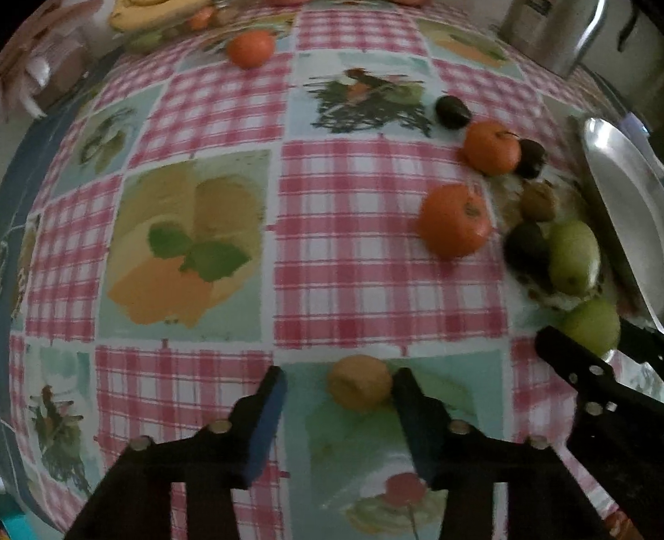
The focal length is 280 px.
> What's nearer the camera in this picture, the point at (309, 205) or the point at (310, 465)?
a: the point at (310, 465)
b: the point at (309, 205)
a
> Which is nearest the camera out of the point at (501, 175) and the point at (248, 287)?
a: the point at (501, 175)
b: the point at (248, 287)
b
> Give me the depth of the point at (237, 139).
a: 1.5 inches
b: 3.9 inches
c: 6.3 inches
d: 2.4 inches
c
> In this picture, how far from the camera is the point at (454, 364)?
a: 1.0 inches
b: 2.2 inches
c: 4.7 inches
c
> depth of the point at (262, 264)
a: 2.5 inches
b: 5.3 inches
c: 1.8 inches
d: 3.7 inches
b
